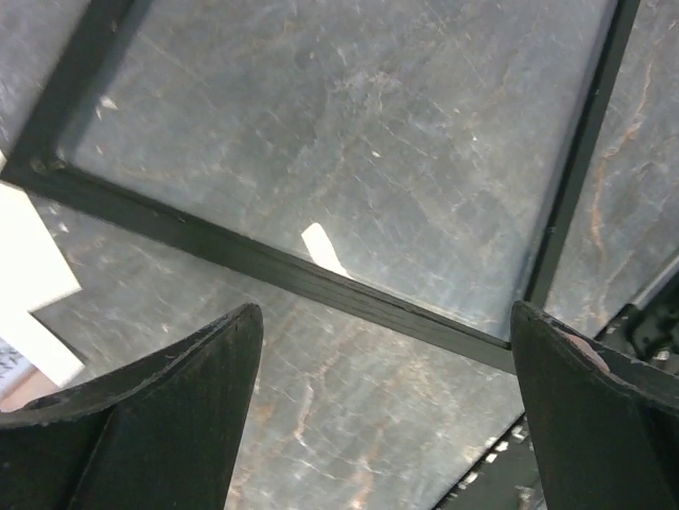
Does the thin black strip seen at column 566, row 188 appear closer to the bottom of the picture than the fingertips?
No
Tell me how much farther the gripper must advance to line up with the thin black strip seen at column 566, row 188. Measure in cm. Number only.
19.6
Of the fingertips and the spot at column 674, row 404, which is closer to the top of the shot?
The fingertips
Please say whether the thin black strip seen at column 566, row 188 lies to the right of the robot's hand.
Yes
